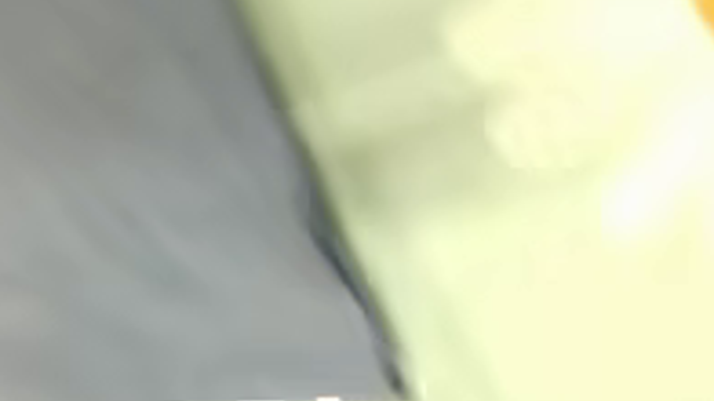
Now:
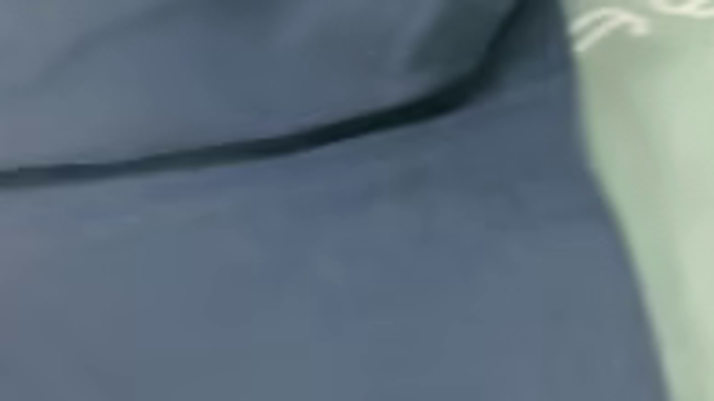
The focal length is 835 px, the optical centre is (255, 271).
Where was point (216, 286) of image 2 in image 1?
out of view
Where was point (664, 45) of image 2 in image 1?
out of view
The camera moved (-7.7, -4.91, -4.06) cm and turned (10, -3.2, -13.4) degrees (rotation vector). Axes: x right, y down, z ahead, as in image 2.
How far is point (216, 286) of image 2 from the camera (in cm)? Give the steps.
Match in image 1: out of view, so can't triangulate
Depth by eye ≈ 31.0 cm
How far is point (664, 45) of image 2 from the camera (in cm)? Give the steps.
Match in image 1: out of view, so can't triangulate
Depth by eye ≈ 20.0 cm
